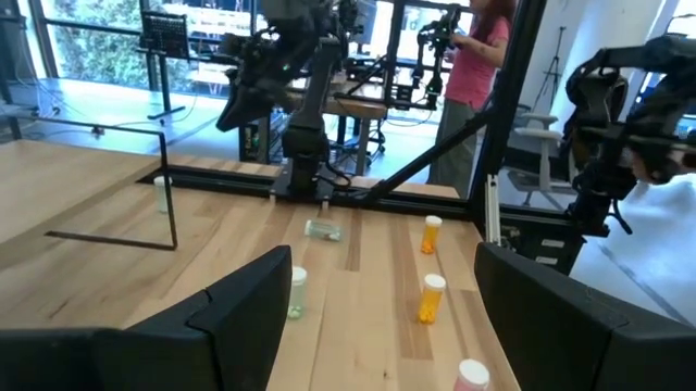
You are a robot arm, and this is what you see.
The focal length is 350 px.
**Could you estimate how far the white cap at <472, 370> is from the fingertips of the gripper in centimeters? Just the number.**
26.6

**How far away from the fingertips is the bottle at <436, 284> in centimeters? Just the number.**
34.6

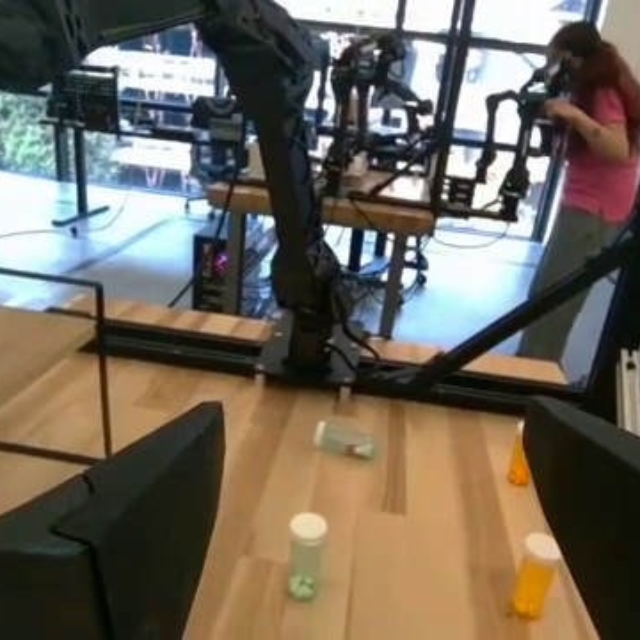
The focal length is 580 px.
**Could you estimate how far the white cap at <306, 525> is from the fingertips of the gripper in centimeters? Just the number.**
32.5

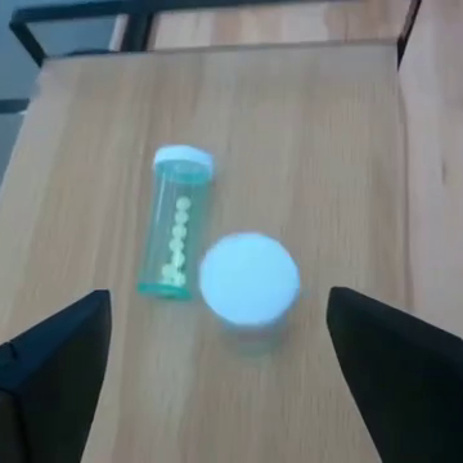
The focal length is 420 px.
**Could you estimate how far the white cap at <248, 272> is from the fingertips of the gripper in centimeters? Just the number.**
1.4

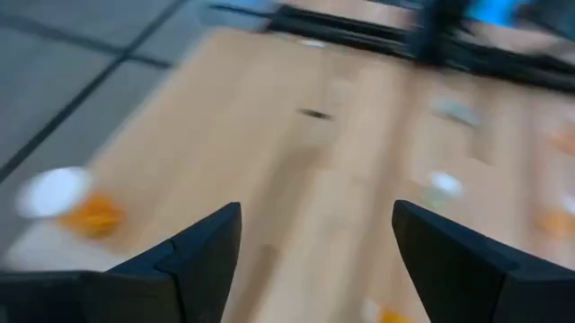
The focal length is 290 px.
**Could you estimate how far the white cap at <57, 189> is from the fingertips of the gripper in centimeters? Just the number.**
24.1

